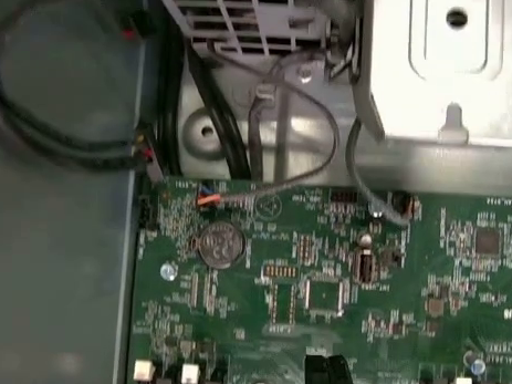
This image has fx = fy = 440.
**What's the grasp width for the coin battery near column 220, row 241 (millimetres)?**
21 mm

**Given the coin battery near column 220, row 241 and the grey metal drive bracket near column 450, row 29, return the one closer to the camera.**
the grey metal drive bracket

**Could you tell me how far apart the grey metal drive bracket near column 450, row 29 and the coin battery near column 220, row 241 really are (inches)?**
5.0 in

